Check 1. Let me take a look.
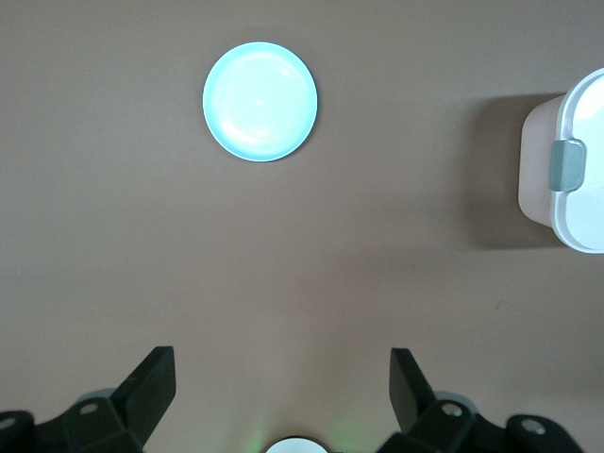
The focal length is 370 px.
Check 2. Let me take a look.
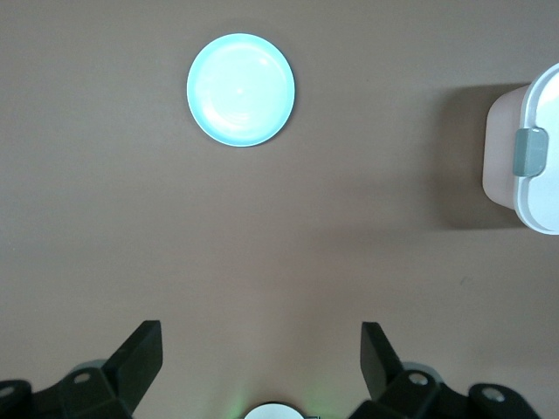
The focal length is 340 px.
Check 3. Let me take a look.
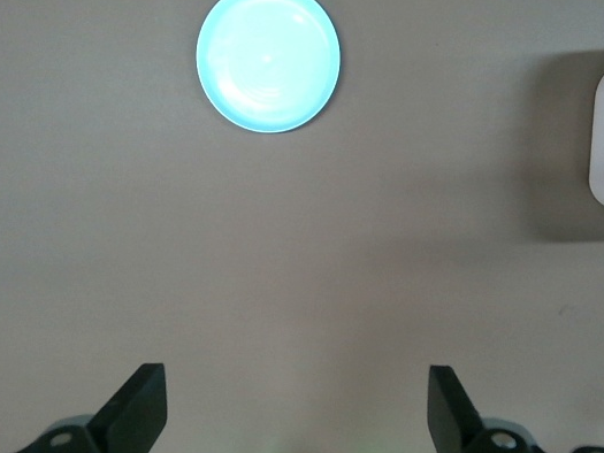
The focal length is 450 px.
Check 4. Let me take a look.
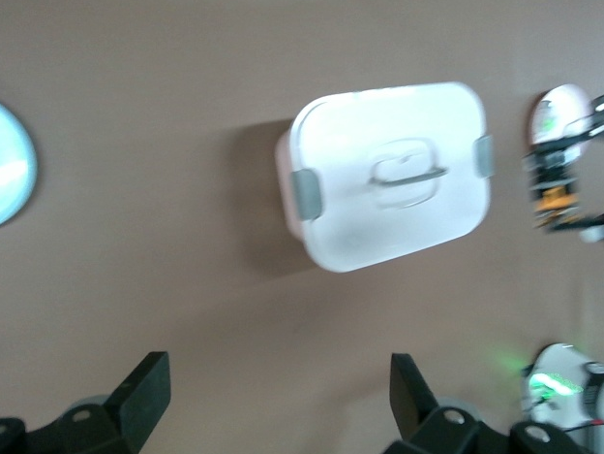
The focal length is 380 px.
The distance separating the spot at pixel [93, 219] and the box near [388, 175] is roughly 0.42 m.
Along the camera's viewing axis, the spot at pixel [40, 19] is 0.49 m out.
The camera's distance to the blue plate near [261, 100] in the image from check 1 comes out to 0.60 m.
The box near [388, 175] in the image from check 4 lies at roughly 0.53 m from the camera.
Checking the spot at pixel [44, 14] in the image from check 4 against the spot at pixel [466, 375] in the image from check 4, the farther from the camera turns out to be the spot at pixel [466, 375] in the image from check 4.
